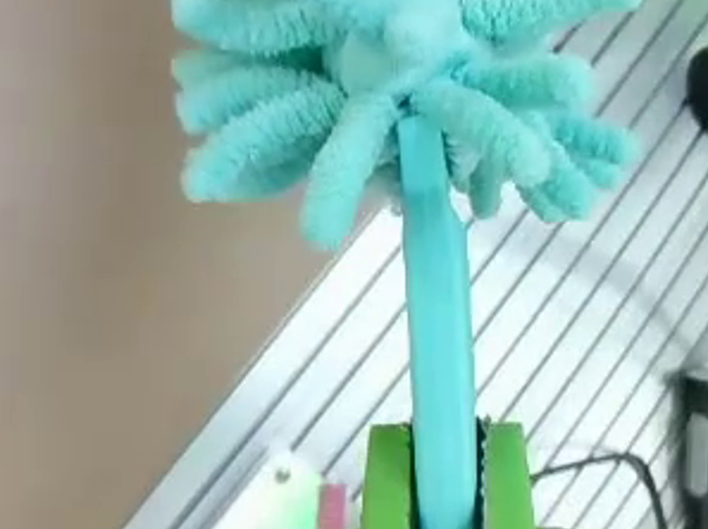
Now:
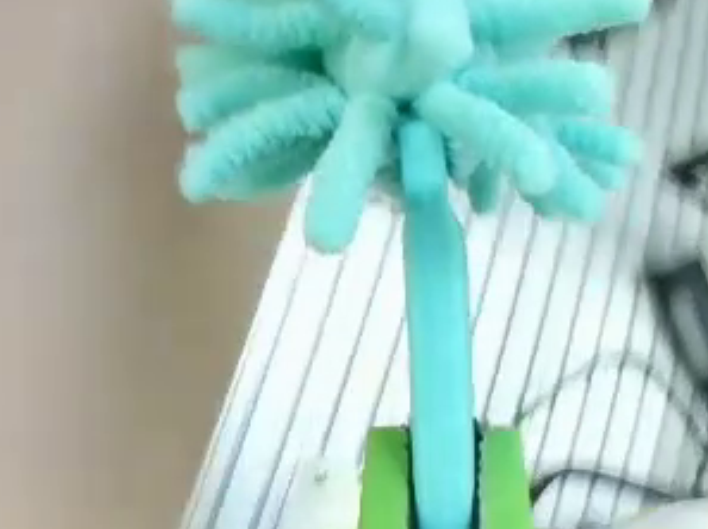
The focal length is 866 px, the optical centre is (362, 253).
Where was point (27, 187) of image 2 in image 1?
[95, 92]
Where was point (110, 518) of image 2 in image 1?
[64, 476]
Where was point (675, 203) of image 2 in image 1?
out of view
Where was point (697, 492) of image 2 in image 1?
out of view
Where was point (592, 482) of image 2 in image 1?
out of view
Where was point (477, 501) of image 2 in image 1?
on the gripper
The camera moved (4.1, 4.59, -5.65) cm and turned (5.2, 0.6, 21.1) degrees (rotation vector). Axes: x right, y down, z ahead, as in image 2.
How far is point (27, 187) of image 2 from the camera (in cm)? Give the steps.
Same point in image 1: (95, 92)
Lens distortion: too large to triangulate
Depth by eye ~ 44.8 cm
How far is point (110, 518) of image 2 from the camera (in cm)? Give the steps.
Same point in image 1: (64, 476)
Lens distortion: too large to triangulate
Depth by eye ~ 43.5 cm
